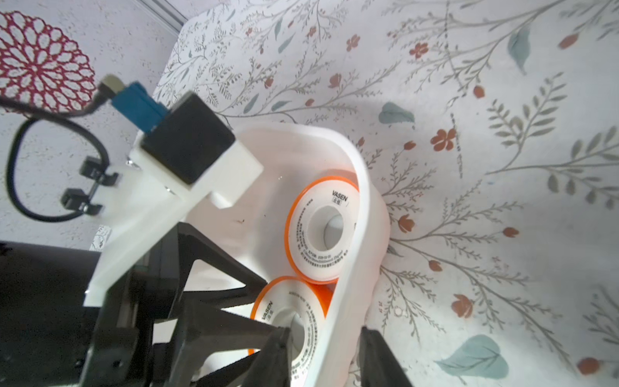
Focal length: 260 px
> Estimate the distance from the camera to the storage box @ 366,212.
13.0 centimetres.
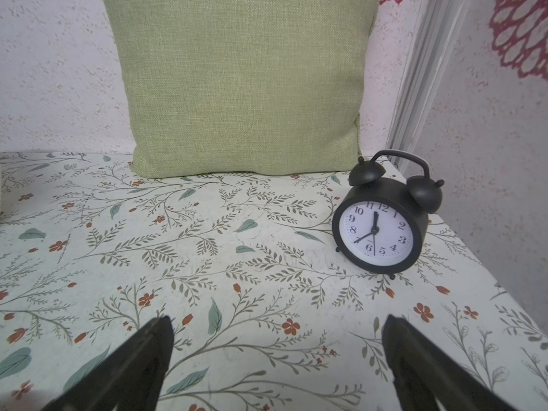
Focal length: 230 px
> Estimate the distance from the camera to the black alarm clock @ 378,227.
22.8 centimetres.
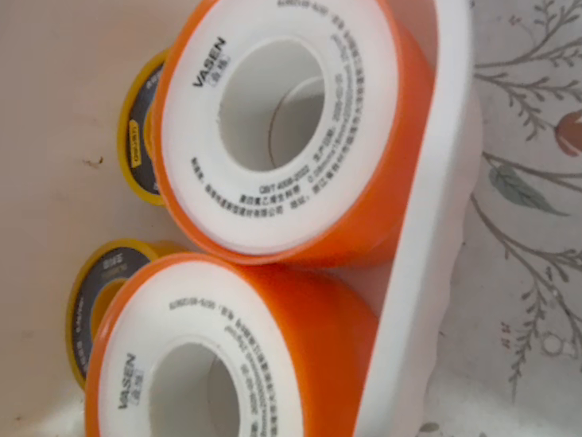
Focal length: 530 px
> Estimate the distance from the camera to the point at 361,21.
12.0 centimetres.
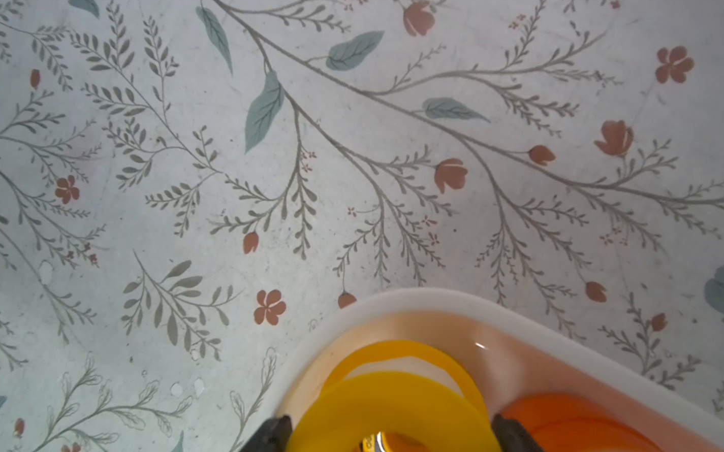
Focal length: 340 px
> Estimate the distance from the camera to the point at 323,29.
18.3 centimetres.
